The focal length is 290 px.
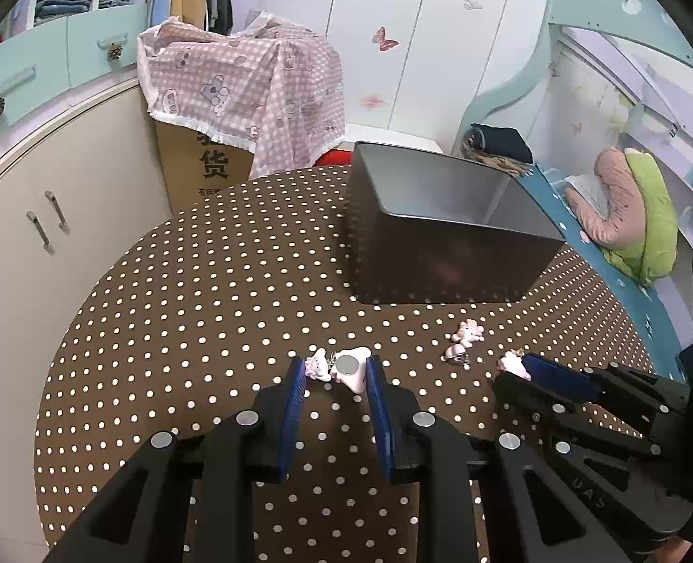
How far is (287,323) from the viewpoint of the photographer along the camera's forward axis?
164mm

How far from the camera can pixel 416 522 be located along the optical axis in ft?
0.32

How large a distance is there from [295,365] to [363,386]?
0.03 metres

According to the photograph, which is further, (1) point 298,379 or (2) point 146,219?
(2) point 146,219

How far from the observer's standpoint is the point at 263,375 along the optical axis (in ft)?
0.46

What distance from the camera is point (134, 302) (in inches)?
6.00

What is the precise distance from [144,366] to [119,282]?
76mm

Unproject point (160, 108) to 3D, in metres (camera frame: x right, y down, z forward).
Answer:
(-0.539, -0.519, 0.601)

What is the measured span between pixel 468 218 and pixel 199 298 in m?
0.24

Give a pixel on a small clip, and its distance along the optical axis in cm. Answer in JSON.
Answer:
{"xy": [456, 352], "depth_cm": 15.6}

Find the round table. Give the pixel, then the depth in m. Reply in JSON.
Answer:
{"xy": [173, 306], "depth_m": 0.157}

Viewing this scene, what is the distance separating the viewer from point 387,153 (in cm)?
19.9

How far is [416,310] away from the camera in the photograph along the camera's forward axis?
18.5 cm

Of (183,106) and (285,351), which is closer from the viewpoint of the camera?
(285,351)

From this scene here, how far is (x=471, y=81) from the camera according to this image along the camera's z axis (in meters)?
1.12

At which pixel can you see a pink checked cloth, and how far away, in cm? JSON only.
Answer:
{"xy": [243, 87], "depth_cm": 57.8}

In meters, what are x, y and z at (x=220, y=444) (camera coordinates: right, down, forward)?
(-0.034, 0.044, 0.063)

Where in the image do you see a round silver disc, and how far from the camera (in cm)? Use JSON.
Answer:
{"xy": [343, 369], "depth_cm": 12.6}

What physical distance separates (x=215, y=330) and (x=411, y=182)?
7.14 inches

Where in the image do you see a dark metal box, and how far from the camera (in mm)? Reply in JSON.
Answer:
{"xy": [434, 255], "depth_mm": 155}

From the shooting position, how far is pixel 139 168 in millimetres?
692

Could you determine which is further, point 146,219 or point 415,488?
point 146,219
